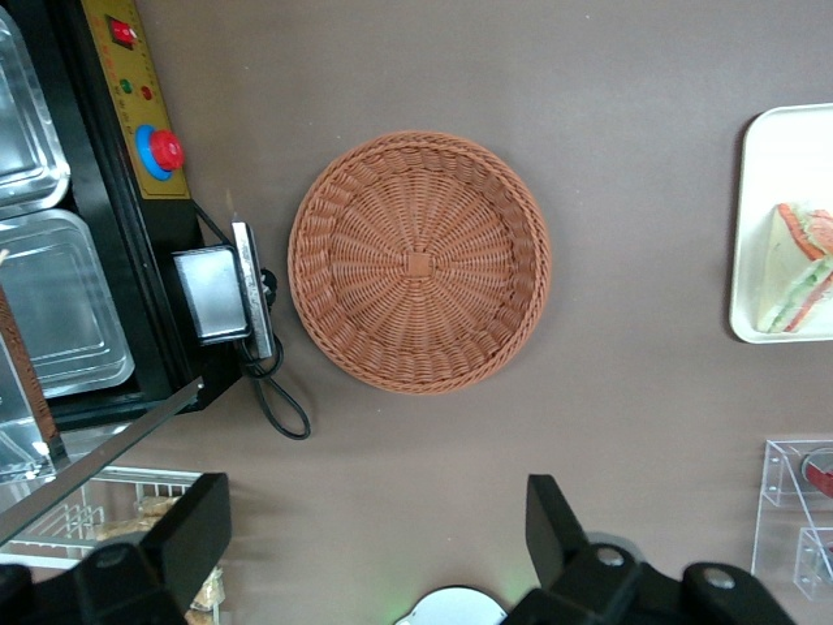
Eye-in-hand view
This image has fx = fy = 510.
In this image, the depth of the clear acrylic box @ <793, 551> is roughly 26.4 inches.
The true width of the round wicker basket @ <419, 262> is 11.3 inches.
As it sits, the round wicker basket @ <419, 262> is 2.4 inches tall.
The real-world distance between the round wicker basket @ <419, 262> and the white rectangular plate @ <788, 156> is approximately 16.7 inches.
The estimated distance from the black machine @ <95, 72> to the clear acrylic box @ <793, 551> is 38.8 inches.
